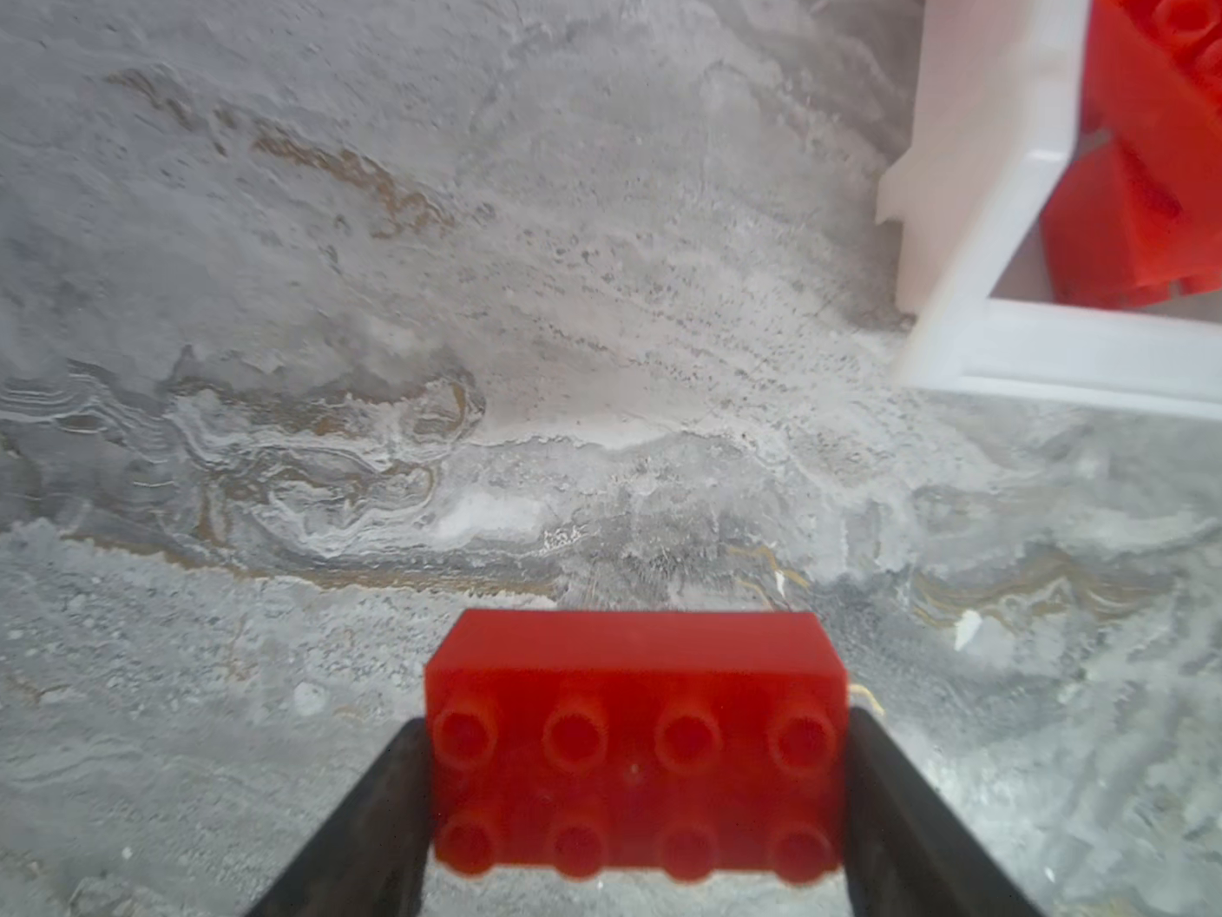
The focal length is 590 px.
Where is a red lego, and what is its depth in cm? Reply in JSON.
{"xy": [635, 738], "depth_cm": 8.7}
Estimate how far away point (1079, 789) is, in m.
0.190
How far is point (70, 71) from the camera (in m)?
0.196
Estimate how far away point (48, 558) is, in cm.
19.4
